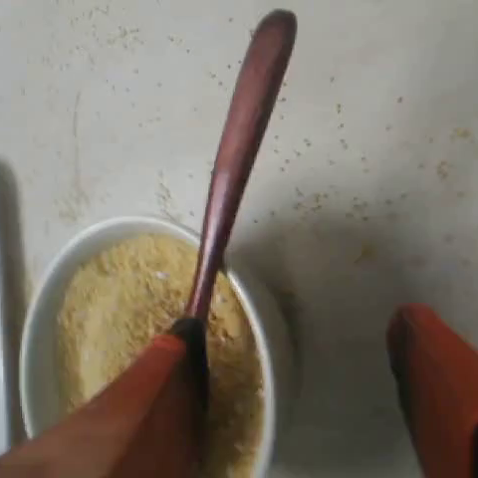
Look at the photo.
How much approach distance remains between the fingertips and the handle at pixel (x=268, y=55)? 41 millimeters
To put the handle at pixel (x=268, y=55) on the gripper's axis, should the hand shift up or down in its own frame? up
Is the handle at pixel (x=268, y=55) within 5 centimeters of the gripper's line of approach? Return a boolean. false
